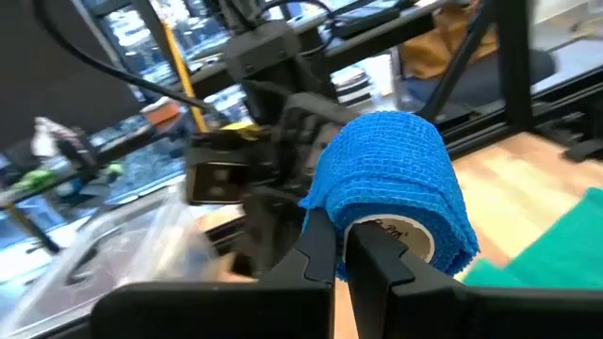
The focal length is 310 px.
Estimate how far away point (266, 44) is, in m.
0.244
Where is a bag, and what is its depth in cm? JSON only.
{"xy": [428, 51], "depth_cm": 148.9}
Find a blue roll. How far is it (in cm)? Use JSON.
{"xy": [383, 175], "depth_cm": 9.5}
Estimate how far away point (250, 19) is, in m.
0.256
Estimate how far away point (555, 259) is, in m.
0.316
